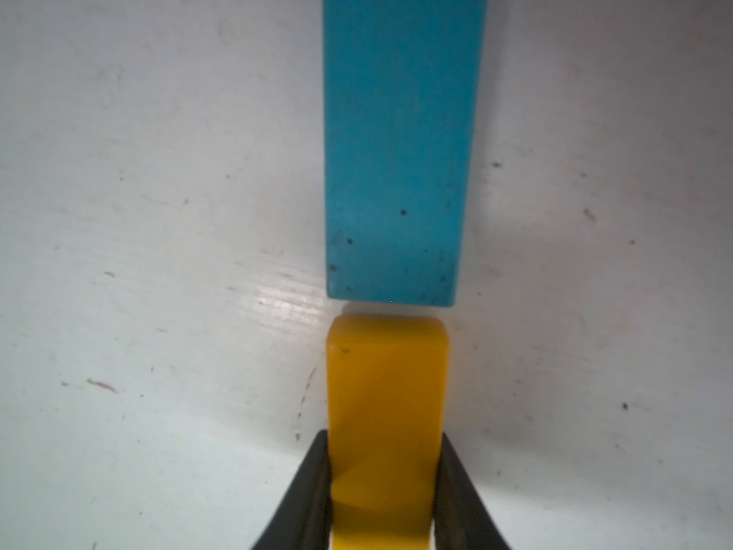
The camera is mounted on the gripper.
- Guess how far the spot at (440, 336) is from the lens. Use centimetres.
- roughly 7.4 centimetres
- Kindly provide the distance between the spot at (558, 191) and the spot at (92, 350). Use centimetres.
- roughly 13.7 centimetres
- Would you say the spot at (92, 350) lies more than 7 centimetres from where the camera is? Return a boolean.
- true
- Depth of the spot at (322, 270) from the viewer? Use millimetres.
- roughly 83 millimetres
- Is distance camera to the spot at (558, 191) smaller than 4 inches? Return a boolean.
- true
